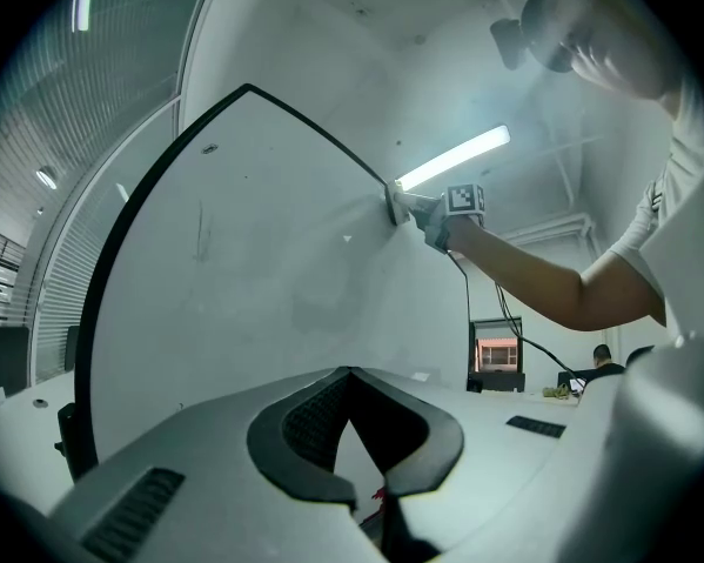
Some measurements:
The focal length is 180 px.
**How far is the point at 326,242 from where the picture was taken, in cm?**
About 28.5 cm

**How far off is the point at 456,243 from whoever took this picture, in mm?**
About 350 mm

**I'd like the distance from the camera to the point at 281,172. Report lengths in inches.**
About 9.7 in

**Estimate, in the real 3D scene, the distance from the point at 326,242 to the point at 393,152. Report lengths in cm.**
About 256.8 cm

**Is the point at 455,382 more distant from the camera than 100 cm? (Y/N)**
N

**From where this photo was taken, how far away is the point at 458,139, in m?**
About 1.672 m

